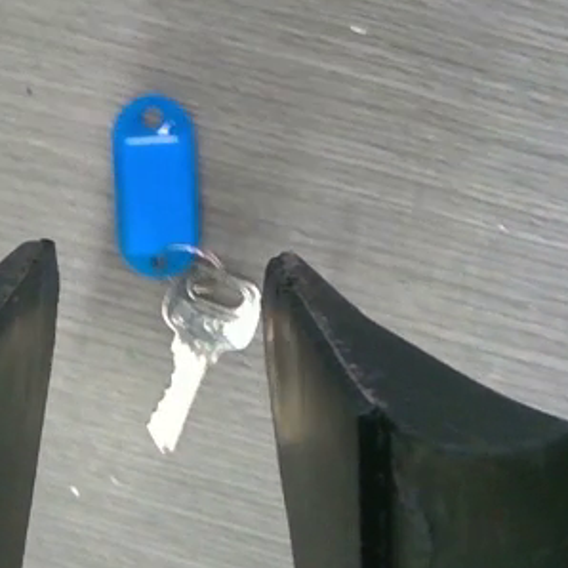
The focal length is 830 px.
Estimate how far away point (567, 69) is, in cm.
21.6
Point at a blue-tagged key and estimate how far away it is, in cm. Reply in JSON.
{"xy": [151, 134], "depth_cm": 22.1}
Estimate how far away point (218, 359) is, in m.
0.226
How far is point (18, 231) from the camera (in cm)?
22.9
